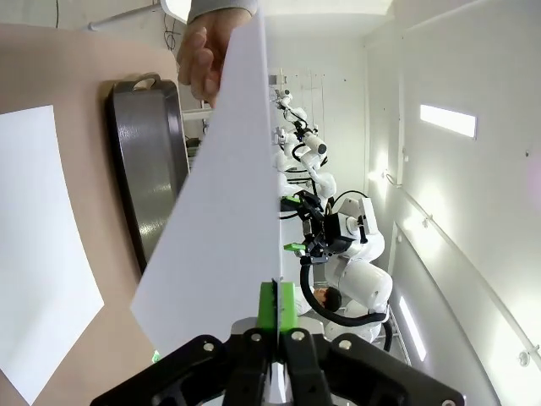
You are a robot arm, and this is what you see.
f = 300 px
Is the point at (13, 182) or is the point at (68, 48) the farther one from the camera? the point at (68, 48)
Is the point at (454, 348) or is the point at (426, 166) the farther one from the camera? the point at (426, 166)
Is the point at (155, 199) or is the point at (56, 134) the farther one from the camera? the point at (155, 199)
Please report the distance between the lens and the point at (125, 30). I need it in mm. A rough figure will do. approximately 1797 mm
